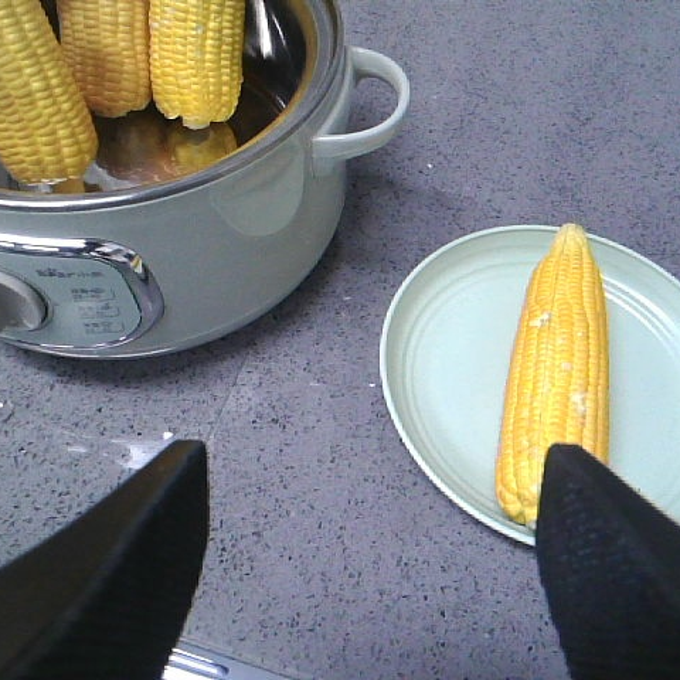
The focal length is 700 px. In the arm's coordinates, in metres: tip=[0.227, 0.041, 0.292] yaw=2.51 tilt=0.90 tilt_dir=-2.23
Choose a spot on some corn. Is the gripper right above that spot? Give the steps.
Corn: at (557, 386)
Spot straight below the gripper: (344, 648)
Error right in the picture ~ 0.099 m
Error up in the picture ~ 0.114 m
Picture right, in the arm's axes = (cos(yaw), sin(yaw)) = (cos(2.51), sin(2.51)) = (-0.807, 0.590)
Picture up, in the arm's axes = (-sin(yaw), cos(yaw)) = (-0.590, -0.807)
Move = error right * picture right + error up * picture up = 0.099 * (-0.807, 0.590) + 0.114 * (-0.590, -0.807) = (-0.147, -0.034) m
Goal = tip + move = (0.227, 0.041) + (-0.147, -0.034) = (0.080, 0.007) m
Length of the move = sqrt((-0.147)**2 + (-0.034)**2) = 0.151 m
Lined up (within 0.02 m)? 0.151 >= 0.02, so no
